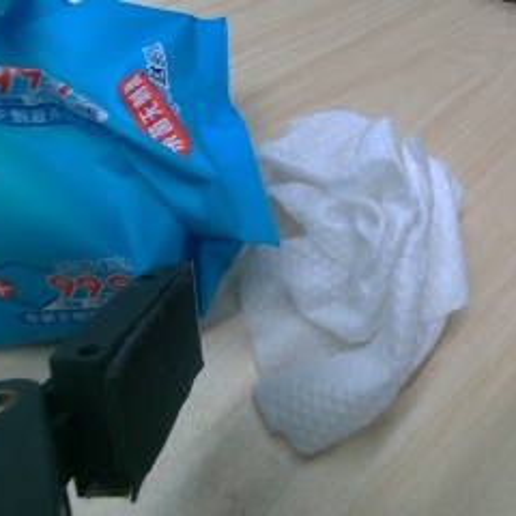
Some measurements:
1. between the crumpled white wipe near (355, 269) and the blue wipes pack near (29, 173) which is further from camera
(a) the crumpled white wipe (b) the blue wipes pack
(a) the crumpled white wipe
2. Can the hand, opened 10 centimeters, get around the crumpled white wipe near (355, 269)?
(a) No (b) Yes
(b) Yes
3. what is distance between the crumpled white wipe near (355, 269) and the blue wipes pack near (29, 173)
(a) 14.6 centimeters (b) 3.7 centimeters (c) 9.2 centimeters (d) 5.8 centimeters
(c) 9.2 centimeters
